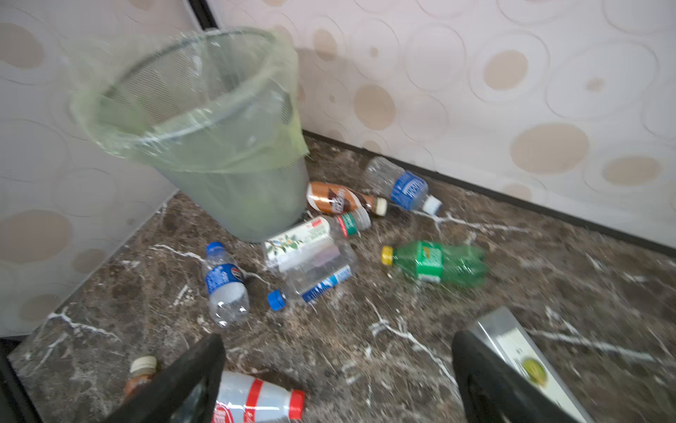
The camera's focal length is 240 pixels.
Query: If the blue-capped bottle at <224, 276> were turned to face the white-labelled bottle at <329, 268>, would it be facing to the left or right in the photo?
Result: Right.
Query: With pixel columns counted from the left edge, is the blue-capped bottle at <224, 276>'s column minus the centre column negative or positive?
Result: Negative.
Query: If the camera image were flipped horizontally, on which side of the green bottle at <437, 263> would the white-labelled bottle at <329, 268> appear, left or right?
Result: Right.
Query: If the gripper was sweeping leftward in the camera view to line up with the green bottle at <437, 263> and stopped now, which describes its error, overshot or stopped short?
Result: Overshot.
